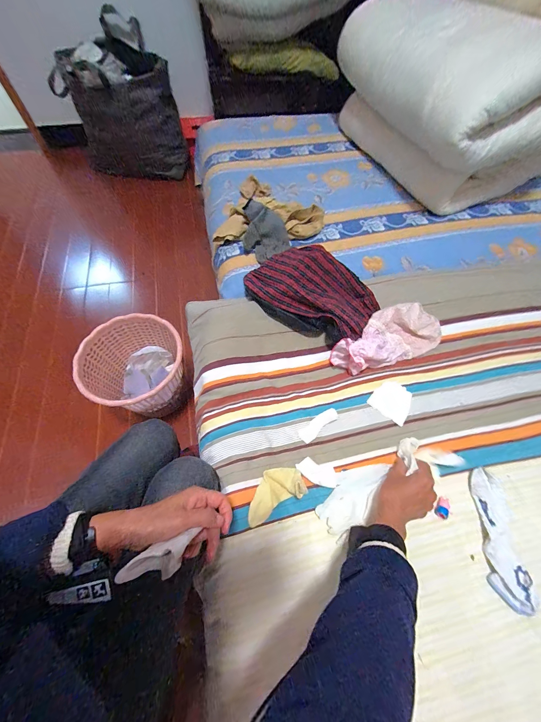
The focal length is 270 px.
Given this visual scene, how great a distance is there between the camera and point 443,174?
2.396ft

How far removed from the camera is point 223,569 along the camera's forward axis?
1.334ft

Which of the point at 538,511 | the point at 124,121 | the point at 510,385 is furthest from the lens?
the point at 124,121

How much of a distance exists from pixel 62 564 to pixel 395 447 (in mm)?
496

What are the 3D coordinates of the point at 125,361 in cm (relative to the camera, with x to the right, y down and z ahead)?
(-47.0, 0.1, 88.3)

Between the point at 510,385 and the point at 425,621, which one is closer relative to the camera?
the point at 425,621

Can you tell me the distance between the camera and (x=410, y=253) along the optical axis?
0.74m

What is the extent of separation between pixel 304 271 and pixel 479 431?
18.27 inches

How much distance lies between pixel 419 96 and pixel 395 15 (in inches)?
8.48

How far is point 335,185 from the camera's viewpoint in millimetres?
865

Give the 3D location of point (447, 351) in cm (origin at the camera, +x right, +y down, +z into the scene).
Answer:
(37.7, -2.0, 58.2)

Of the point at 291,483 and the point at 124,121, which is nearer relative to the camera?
the point at 291,483

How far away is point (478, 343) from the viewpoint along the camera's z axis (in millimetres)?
585

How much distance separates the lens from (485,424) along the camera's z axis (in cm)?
52.0

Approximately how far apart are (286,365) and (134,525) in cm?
38.0

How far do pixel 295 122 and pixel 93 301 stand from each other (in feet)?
3.57

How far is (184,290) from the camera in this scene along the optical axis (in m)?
1.35

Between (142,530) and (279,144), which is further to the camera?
(279,144)

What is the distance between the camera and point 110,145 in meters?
1.28

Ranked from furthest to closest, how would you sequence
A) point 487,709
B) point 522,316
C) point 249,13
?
point 249,13
point 522,316
point 487,709

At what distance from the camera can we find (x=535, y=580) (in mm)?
415

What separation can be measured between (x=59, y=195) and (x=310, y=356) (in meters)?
1.22

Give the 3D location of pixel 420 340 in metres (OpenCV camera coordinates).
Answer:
(0.322, -0.044, 0.583)
